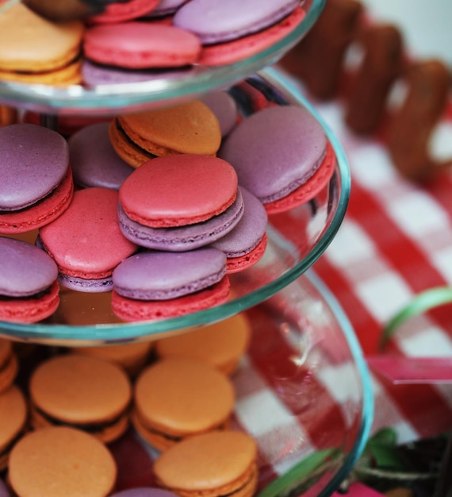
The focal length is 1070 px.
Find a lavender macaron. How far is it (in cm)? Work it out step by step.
Position in the image: (169, 283)
Endpoints: (112, 294), (225, 273)
Size in the image = sqrt((225 - 112)^2 + (294 - 273)^2) = 115 px
Physical size: about 4.1 cm
Depth = focal length * physical size / size in the image = 1070 * 4.1 / 115 = 38.1 cm
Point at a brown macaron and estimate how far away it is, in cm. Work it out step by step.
Position in the image: (166, 132)
Endpoints: (110, 140), (219, 125)
Size in the image = sqrt((219 - 110)^2 + (140 - 125)^2) = 110 px
Physical size: about 4.4 cm
Depth = focal length * physical size / size in the image = 1070 * 4.4 / 110 = 42.8 cm
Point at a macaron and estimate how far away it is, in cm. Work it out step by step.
Position in the image: (180, 203)
Endpoints: (118, 214), (240, 190)
Size in the image = sqrt((240 - 118)^2 + (214 - 190)^2) = 124 px
Physical size: about 4.6 cm
Depth = focal length * physical size / size in the image = 1070 * 4.6 / 124 = 39.7 cm
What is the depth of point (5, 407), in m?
0.481
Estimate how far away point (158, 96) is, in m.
0.342
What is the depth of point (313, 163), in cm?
44.0
